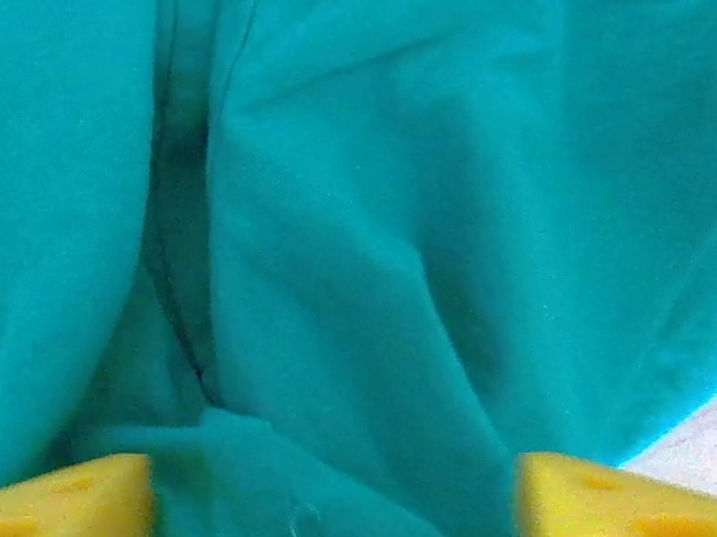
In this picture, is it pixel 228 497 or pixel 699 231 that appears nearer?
pixel 228 497

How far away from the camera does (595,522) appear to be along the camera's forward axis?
70 mm

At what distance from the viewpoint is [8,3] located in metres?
0.092

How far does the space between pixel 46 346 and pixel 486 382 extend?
81 millimetres

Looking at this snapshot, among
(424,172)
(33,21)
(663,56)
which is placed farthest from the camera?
(663,56)

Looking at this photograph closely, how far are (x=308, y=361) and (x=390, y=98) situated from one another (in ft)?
0.168

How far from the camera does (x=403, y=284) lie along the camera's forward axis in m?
0.103

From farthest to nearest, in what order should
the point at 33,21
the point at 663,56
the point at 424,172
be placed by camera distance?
the point at 663,56, the point at 424,172, the point at 33,21

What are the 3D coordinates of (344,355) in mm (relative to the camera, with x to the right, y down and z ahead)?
(-2, 15, 104)

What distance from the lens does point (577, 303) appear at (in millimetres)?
142

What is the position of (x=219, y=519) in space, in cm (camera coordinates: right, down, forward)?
(-2.2, 4.0, 9.3)

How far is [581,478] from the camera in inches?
3.19

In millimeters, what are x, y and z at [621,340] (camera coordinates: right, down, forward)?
(65, 18, 151)

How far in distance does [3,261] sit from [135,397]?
3.4cm

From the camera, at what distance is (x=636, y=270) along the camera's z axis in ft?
0.497

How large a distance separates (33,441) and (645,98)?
0.152 m

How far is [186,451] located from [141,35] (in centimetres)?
7.0

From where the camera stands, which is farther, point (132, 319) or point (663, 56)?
point (663, 56)

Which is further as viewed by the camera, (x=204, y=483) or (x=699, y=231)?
(x=699, y=231)

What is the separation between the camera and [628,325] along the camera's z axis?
0.152 metres

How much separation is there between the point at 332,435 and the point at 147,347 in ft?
0.128

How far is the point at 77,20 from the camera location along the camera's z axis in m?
0.095

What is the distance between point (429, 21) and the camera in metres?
0.114
